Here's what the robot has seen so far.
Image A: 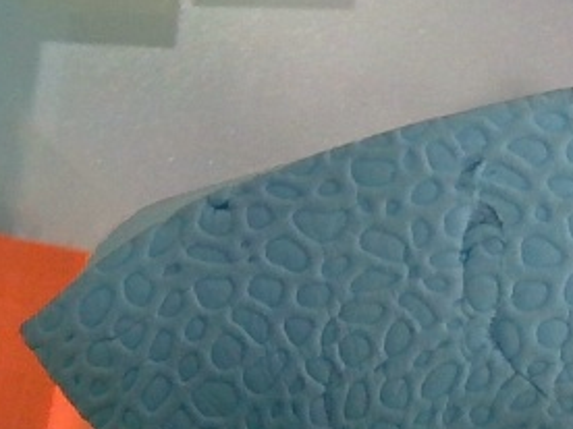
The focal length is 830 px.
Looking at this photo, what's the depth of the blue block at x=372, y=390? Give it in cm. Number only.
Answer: 8.0
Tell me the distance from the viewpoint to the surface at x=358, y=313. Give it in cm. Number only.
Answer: 8.0
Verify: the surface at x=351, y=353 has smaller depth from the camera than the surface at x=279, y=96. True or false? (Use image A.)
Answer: True
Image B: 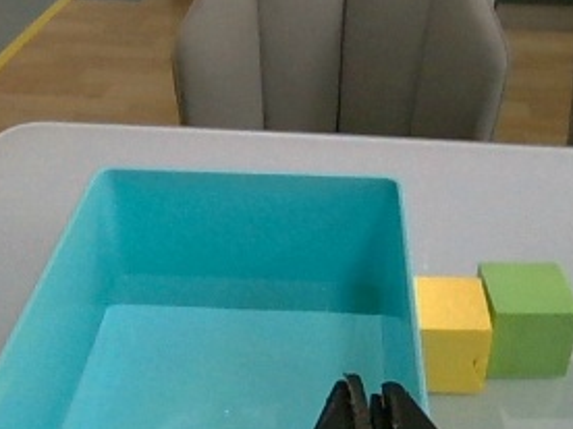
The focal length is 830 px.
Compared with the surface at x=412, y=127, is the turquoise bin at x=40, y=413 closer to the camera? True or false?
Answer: True
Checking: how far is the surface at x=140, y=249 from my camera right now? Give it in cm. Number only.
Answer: 68.6
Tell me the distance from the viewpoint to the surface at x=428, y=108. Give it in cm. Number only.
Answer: 102.5
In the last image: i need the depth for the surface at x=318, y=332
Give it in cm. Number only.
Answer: 64.2
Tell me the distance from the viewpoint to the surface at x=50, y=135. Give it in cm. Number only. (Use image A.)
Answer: 30.3
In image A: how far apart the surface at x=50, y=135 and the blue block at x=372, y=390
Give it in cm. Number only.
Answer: 24.7
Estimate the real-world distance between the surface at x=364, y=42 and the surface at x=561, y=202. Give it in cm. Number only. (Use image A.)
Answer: 24.4
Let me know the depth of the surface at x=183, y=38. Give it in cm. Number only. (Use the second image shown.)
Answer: 102.2
